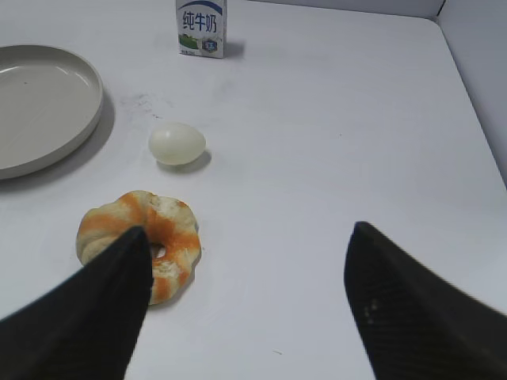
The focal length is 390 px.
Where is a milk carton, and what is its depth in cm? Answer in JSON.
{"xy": [202, 27], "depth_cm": 51.8}
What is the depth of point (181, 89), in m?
0.506
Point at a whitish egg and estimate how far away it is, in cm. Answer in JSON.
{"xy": [178, 143], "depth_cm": 39.4}
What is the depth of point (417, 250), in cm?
37.2
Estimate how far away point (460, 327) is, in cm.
6.8
